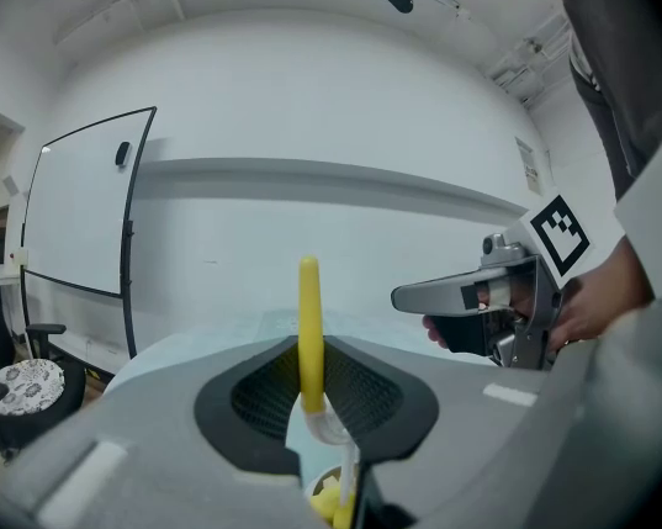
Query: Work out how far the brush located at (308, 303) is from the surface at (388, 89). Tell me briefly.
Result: Estimated: 56.2 in.
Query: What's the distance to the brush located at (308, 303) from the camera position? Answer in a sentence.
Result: I'd say 4.1 in.
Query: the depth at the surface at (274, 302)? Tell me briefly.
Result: Close to 37.5 in.
